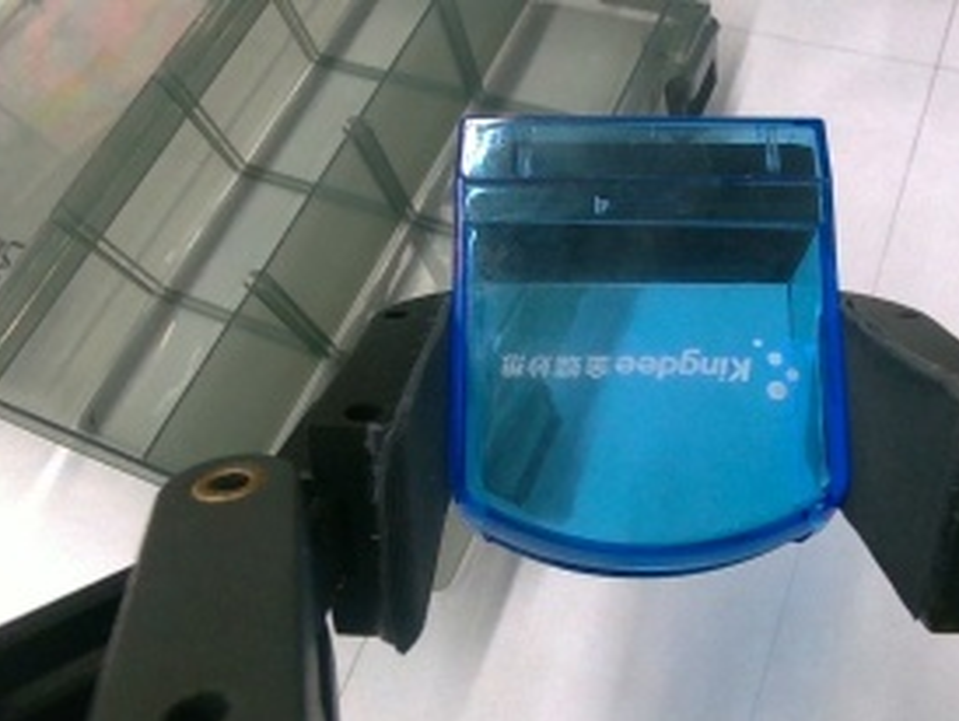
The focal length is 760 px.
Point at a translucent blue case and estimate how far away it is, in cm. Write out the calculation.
Pixel: (649, 446)
Opposite edges: (650, 120), (650, 572)
Size in the image = 572 - 120 = 452 px
True size ≈ 6.2 cm
Depth = focal length * true size / size in the image = 760 * 6.2 / 452 = 10.4 cm
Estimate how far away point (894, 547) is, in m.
0.092
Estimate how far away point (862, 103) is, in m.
0.229
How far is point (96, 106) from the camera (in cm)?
26.5
